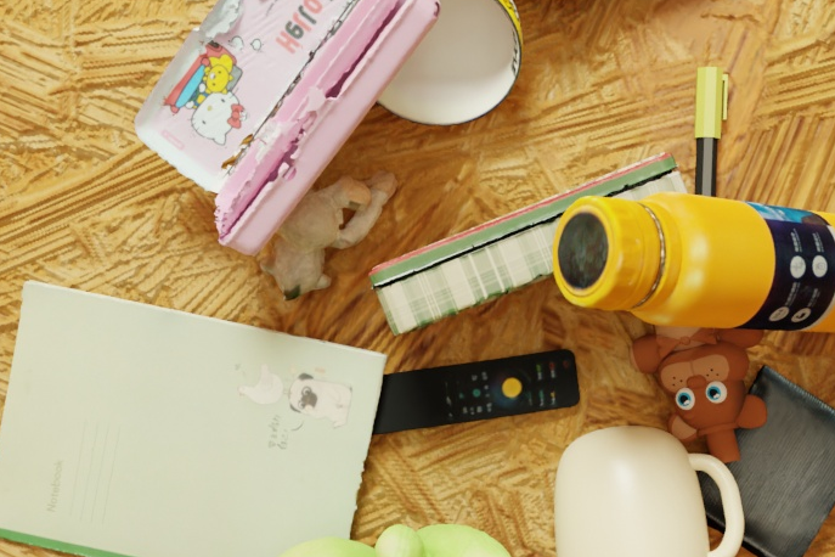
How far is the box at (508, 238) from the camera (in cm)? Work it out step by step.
Opposite edges: (379, 304), (685, 184)
Actual size ≈ 21.4 cm
Size in pixels = sqrt((685 - 379)^2 + (304 - 184)^2) = 329 px
Focal length ≈ 1120 px
Depth = focal length * actual size / size in pixels = 1120 * 21.4 / 329 = 72.9 cm
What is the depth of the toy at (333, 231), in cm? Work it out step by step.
Opposite edges: (383, 173), (287, 300)
Actual size ≈ 10.9 cm
Size in pixels = sqrt((383 - 287)^2 + (300 - 173)^2) = 159 px
Depth = focal length * actual size / size in pixels = 1120 * 10.9 / 159 = 76.8 cm
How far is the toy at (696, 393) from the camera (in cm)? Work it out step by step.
Opposite edges: (633, 341), (760, 341)
Actual size ≈ 8.3 cm
Size in pixels = 760 - 633 = 127 px
Depth = focal length * actual size / size in pixels = 1120 * 8.3 / 127 = 73.2 cm
